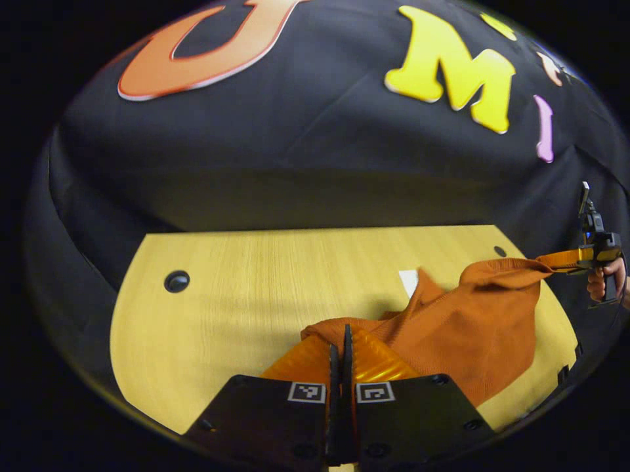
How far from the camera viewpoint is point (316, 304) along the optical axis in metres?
0.354

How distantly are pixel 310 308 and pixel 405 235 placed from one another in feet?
1.070

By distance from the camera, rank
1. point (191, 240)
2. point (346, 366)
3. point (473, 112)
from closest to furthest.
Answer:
point (346, 366) < point (473, 112) < point (191, 240)

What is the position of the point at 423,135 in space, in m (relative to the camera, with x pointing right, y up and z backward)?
(0.190, 0.213, -0.304)

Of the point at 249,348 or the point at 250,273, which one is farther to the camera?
the point at 250,273

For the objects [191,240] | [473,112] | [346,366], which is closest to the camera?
[346,366]

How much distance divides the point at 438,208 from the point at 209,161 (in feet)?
1.719

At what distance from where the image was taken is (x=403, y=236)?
50.2 centimetres

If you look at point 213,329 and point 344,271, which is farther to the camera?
point 344,271

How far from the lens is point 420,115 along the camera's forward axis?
0.274 meters

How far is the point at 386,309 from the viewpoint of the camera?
13.58 inches

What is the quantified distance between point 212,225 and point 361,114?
366mm

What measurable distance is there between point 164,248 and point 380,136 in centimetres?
53.4

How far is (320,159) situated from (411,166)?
17.8cm

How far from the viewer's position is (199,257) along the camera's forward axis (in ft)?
1.364

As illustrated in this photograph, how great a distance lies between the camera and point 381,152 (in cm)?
32.5

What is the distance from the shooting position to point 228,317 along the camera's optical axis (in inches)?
12.46

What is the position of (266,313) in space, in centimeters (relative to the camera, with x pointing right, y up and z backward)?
(-8.8, -14.9, -33.4)

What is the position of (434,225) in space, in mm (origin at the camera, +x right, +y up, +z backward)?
(345, 36, -541)

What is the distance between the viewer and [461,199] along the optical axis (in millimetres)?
453

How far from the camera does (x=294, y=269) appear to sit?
423 millimetres

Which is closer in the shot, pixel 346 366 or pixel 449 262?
pixel 346 366

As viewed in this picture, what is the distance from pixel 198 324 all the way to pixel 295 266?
0.775 ft
